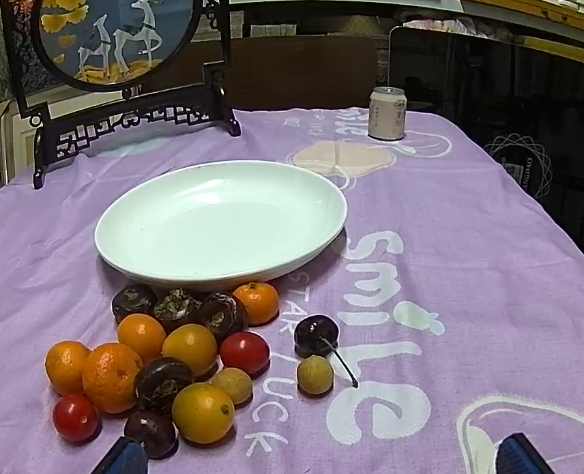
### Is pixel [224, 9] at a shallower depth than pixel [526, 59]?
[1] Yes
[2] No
1

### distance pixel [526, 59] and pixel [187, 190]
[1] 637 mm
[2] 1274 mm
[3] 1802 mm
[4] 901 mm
2

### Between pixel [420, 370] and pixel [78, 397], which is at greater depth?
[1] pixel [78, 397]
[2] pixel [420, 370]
2

